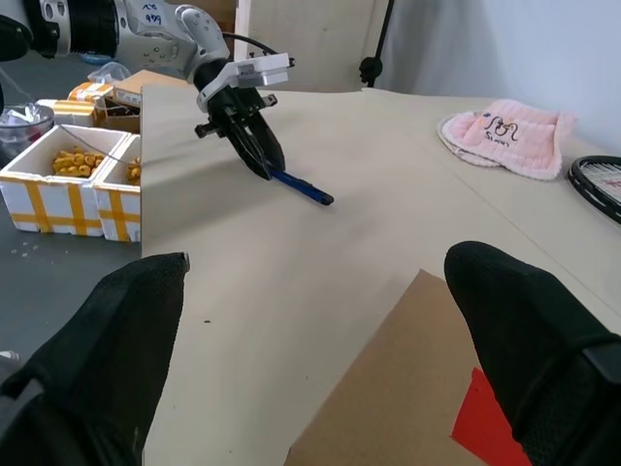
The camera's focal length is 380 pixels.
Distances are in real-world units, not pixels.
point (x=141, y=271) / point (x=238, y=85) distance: 35 centimeters
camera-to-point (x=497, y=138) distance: 59 centimeters
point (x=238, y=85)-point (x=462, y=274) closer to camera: point (x=462, y=274)
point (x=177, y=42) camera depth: 38 centimeters
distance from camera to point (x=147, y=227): 34 centimeters
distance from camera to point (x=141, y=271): 8 centimeters
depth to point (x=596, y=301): 34 centimeters
